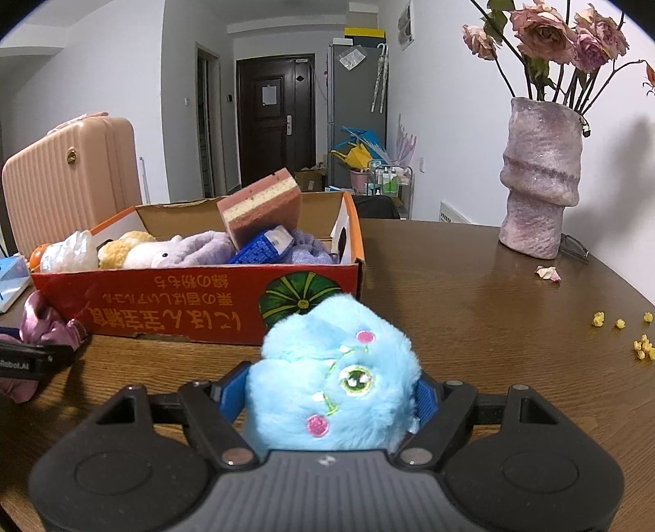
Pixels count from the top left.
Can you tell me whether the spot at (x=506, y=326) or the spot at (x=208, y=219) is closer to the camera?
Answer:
In the comparison between the spot at (x=506, y=326) and the spot at (x=208, y=219), the closer to the camera is the spot at (x=506, y=326).
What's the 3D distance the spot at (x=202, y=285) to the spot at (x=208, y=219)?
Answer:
The 3D distance between the spot at (x=202, y=285) and the spot at (x=208, y=219) comes to 24 centimetres.
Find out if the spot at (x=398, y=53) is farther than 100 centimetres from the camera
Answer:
yes
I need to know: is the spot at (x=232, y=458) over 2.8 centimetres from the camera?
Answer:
yes
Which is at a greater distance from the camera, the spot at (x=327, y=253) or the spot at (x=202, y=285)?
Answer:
Between the spot at (x=327, y=253) and the spot at (x=202, y=285), the object deeper in the scene is the spot at (x=327, y=253).
